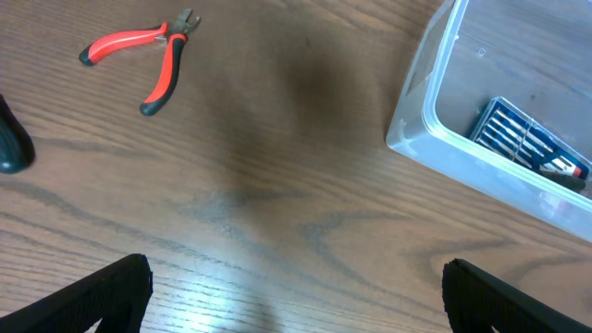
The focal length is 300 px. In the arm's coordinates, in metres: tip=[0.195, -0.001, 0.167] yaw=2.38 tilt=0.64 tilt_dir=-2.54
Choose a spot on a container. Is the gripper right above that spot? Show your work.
Container: pixel (506, 47)
Going straight down, the gripper lands at: (266, 236)
Error right in the picture ≈ 0.264 m
Error up in the picture ≈ 0.206 m
Picture right, in the arm's axes = (cos(yaw), sin(yaw)) = (cos(2.38), sin(2.38)) = (-0.724, 0.690)
Picture up, in the arm's axes = (-sin(yaw), cos(yaw)) = (-0.690, -0.724)
Move = error right × picture right + error up × picture up = 0.264 × (-0.724, 0.690) + 0.206 × (-0.690, -0.724) = (-0.333, 0.033) m
New position = tip + move = (0.195, -0.001) + (-0.333, 0.033) = (-0.138, 0.032) m
Distance to move = √((-0.333)² + 0.033²) = 0.335 m
Lined up (within 0.02 m)? 0.335 ≥ 0.02, so no
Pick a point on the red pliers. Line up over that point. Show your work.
Red pliers: pixel (117, 41)
Going straight down, the gripper lands at: (266, 236)
Error right in the picture ≈ -0.138 m
Error up in the picture ≈ 0.172 m
Picture right, in the arm's axes = (cos(yaw), sin(yaw)) = (cos(2.38), sin(2.38)) = (-0.724, 0.690)
Picture up, in the arm's axes = (-sin(yaw), cos(yaw)) = (-0.690, -0.724)
Move = error right × picture right + error up × picture up = -0.138 × (-0.724, 0.690) + 0.172 × (-0.690, -0.724) = (-0.019, -0.220) m
New position = tip + move = (0.195, -0.001) + (-0.019, -0.220) = (0.176, -0.221) m
Distance to move = √((-0.019)² + (-0.220)²) = 0.221 m
Lined up before the move (within 0.02 m)? 0.221 ≥ 0.02, so no
